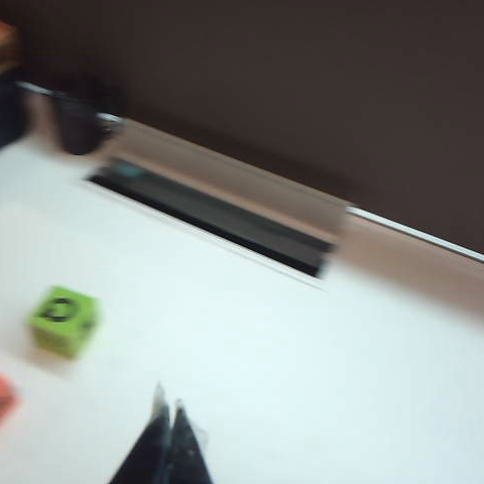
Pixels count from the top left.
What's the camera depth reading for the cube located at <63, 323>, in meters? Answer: ~0.465 m.
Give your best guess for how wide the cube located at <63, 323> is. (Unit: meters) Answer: ~0.062 m.
